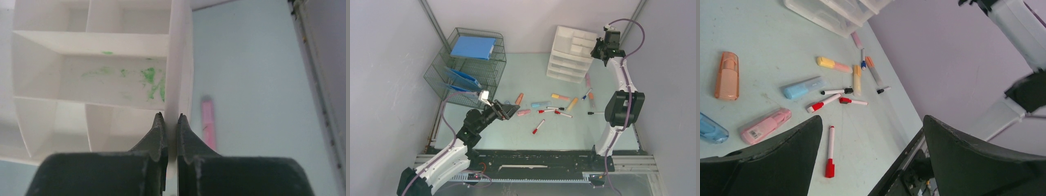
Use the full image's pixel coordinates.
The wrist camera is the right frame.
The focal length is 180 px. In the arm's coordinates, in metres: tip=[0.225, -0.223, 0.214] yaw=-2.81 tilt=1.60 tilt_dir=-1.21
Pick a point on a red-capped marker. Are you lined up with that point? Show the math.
Red-capped marker: at (829, 151)
Going straight down, the gripper lands at: (767, 175)
Offset right in the picture ≈ 0.093 m
Offset up in the picture ≈ 0.068 m
Picture right, in the arm's axes = (cos(yaw), sin(yaw)) = (cos(-2.81), sin(-2.81)) = (-0.946, -0.326)
Picture up, in the arm's axes = (-sin(yaw), cos(yaw)) = (0.326, -0.946)
Move = offset right · picture right + offset up · picture up = 0.093 · (-0.946, -0.326) + 0.068 · (0.326, -0.946) = (-0.066, -0.095) m
Goal = tip + move = (0.225, -0.223) + (-0.066, -0.095) = (0.159, -0.318) m
Length of the move = √((-0.066)² + (-0.095)²) = 0.116 m
Lined up (within 0.02 m)? 0.116 ≥ 0.02, so no
